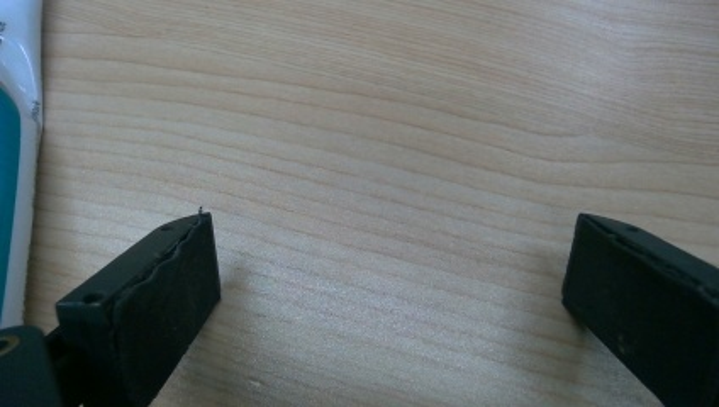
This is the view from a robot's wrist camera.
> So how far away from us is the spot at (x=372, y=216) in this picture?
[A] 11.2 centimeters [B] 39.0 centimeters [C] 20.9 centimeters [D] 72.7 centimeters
A
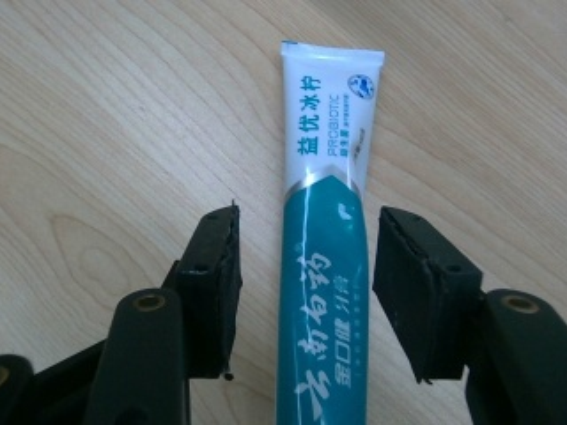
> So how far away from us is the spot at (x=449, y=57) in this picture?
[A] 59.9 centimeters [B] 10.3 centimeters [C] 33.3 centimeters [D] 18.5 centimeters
D
